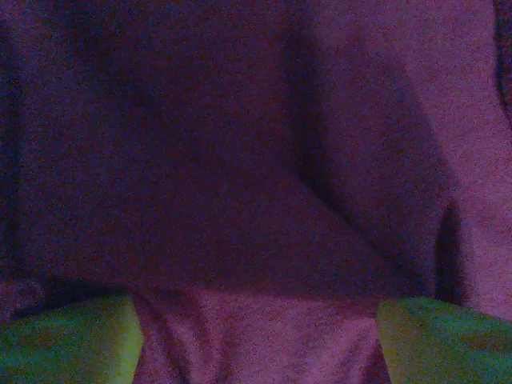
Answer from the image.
### What's the spacing between the jaw tips and the cloth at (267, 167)?
4.1 centimeters

